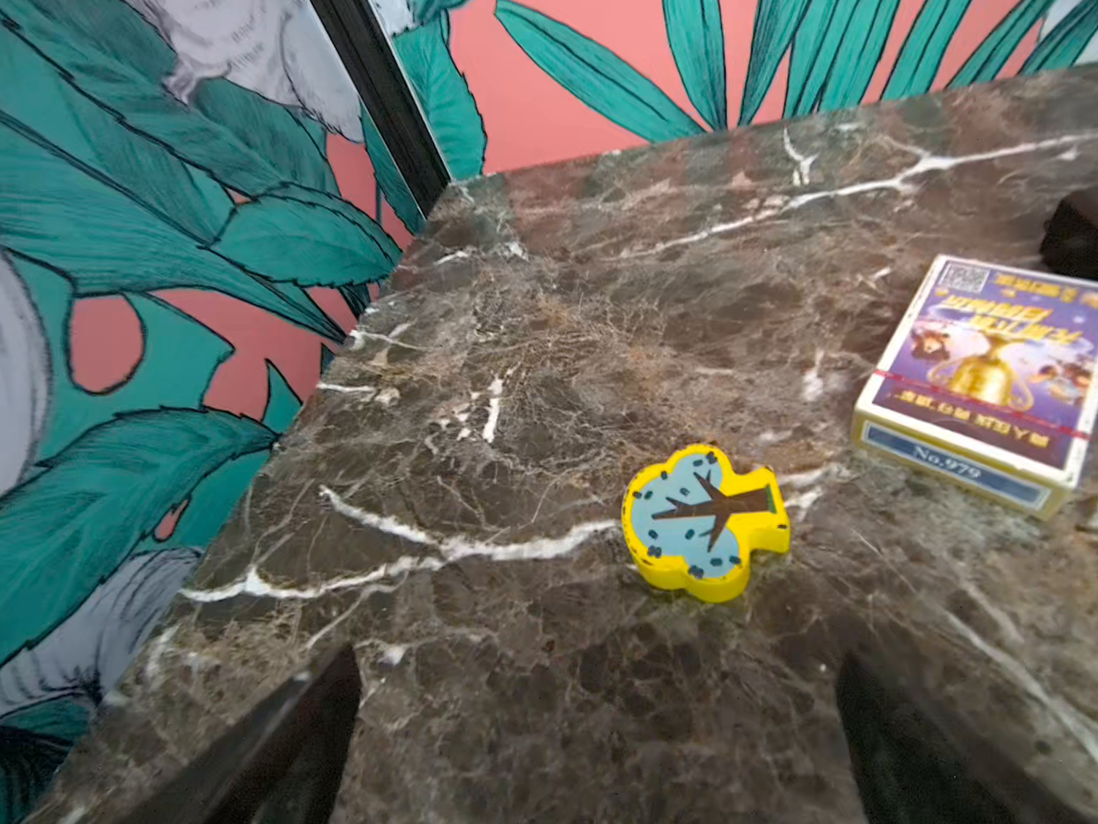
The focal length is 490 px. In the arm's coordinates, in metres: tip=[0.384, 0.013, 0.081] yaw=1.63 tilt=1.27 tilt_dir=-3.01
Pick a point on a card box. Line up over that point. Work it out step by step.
Card box: pixel (987, 386)
Spot straight below the gripper: (650, 747)
Offset right in the picture ≈ 0.125 m
Offset up in the picture ≈ 0.084 m
Picture right, in the arm's axes = (cos(yaw), sin(yaw)) = (cos(1.63), sin(1.63)) = (-0.059, 0.998)
Picture up, in the arm's axes = (-sin(yaw), cos(yaw)) = (-0.998, -0.059)
Move = offset right × picture right + offset up × picture up = 0.125 × (-0.059, 0.998) + 0.084 × (-0.998, -0.059) = (-0.091, 0.120) m
New position = tip + move = (0.384, 0.013) + (-0.091, 0.120) = (0.293, 0.133) m
Length of the move = √((-0.091)² + 0.120²) = 0.151 m
Already lined up (within 0.02 m)? 0.151 ≥ 0.02, so no
